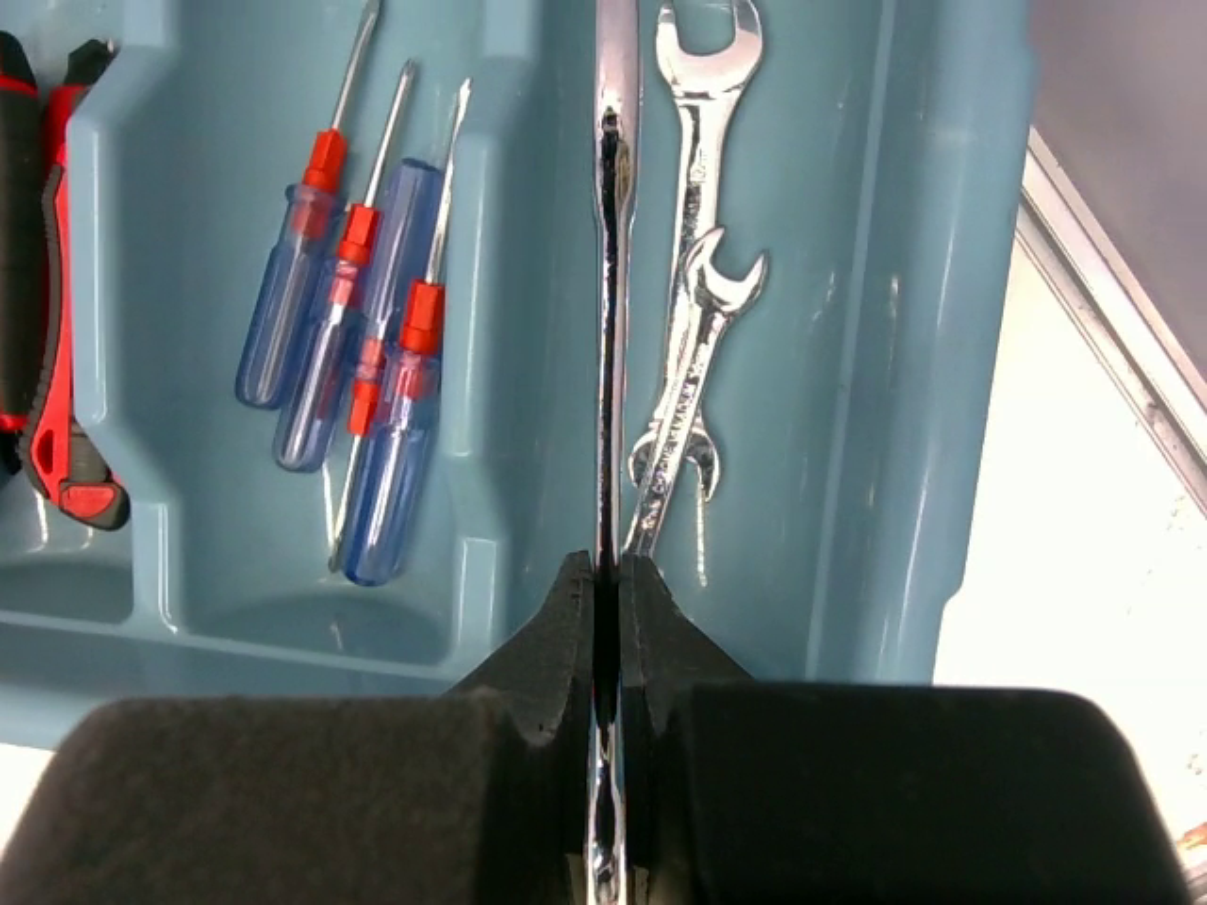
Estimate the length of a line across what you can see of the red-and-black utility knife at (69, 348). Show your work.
Real size: about 16.1 cm
Edges: (59, 88), (76, 520)
Size in the image = sqrt((76 - 59)^2 + (520 - 88)^2) = 432 px
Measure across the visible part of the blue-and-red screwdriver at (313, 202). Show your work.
Real size: about 1.8 cm
Edges: (287, 195), (336, 209)
Size in the image = sqrt((336 - 287)^2 + (209 - 195)^2) = 51 px
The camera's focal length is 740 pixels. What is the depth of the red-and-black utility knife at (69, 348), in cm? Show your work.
Depth = focal length * real size / size in the image = 740 * 16.1 / 432 = 27.6 cm
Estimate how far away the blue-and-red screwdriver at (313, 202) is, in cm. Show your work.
Depth = focal length * real size / size in the image = 740 * 1.8 / 51 = 26.1 cm
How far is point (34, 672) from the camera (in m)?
0.239
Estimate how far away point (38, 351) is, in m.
0.279
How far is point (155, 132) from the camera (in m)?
0.236
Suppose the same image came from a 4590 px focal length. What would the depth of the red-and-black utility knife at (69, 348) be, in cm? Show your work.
Depth = focal length * real size / size in the image = 4590 * 16.1 / 432 = 171.1 cm
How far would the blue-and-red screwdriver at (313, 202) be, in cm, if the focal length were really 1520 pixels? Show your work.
Depth = focal length * real size / size in the image = 1520 * 1.8 / 51 = 53.6 cm
